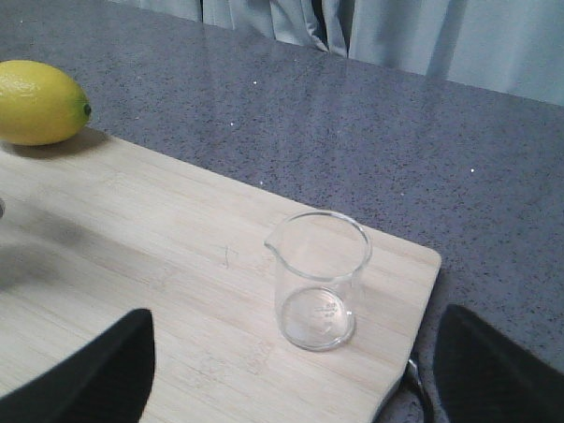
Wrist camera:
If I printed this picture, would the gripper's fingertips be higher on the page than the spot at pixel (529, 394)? Yes
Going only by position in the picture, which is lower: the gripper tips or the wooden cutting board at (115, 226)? The gripper tips
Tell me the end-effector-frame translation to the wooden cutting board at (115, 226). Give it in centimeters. 12.4 cm left, 4.6 cm down, 19.1 cm forward
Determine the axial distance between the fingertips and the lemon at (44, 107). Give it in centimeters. 24.7 cm
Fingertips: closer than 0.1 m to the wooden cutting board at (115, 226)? No
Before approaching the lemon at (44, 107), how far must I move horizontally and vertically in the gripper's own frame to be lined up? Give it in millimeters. 185 mm left, 26 mm up
